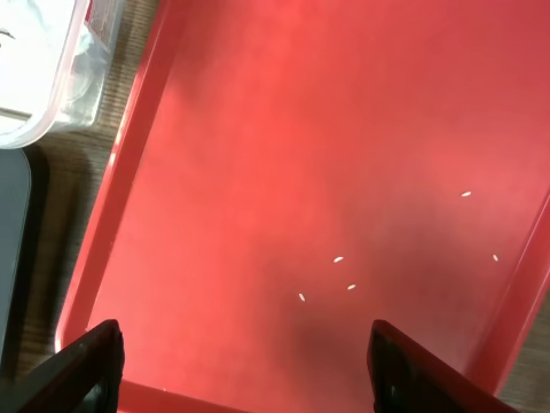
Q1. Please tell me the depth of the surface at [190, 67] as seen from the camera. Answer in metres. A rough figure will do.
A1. 0.22 m

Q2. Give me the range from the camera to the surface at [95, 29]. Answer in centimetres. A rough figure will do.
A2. 16 cm

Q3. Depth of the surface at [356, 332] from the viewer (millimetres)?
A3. 262 mm

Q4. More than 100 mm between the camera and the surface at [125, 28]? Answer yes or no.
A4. Yes

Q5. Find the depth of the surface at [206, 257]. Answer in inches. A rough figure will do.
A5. 9 in

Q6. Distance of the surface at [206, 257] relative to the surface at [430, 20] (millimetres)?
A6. 206 mm

